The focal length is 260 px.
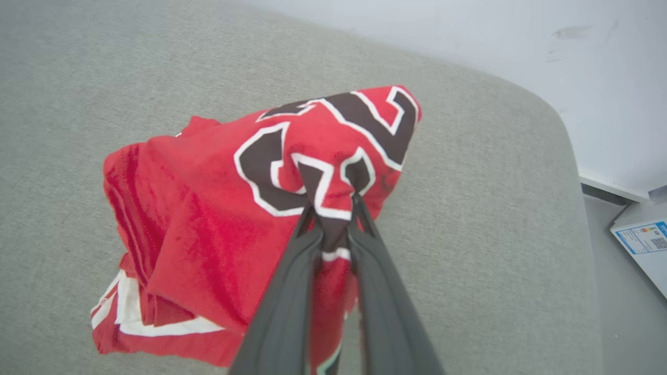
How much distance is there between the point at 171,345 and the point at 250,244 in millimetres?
105

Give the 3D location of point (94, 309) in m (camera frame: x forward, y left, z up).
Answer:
(0.171, 0.167, -0.088)

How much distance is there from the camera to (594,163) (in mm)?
584

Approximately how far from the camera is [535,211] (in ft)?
0.841

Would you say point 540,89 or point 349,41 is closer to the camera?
point 349,41

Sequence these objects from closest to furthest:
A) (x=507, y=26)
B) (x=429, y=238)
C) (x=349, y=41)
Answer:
(x=429, y=238) → (x=349, y=41) → (x=507, y=26)

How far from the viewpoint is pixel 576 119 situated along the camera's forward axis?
50.6 cm

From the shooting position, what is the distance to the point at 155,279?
4.74 inches

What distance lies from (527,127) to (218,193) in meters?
0.361

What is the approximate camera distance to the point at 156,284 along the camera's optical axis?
120 mm

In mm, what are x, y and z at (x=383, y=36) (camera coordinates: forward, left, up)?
(478, -98, 281)

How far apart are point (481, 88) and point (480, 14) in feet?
0.578

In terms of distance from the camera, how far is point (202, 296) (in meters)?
0.118

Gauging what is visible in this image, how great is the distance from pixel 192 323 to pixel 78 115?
236 millimetres

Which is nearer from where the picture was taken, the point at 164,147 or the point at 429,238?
the point at 164,147

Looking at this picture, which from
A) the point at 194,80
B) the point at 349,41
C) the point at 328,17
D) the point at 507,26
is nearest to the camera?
the point at 194,80

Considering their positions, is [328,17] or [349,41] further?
[328,17]

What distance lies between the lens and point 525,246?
0.781 feet

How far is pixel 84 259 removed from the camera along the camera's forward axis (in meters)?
0.190

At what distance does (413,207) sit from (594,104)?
522mm

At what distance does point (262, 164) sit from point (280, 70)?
0.728ft

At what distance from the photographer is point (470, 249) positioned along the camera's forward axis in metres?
0.229

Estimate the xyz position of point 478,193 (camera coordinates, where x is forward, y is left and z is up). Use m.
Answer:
(0.254, -0.147, -0.009)
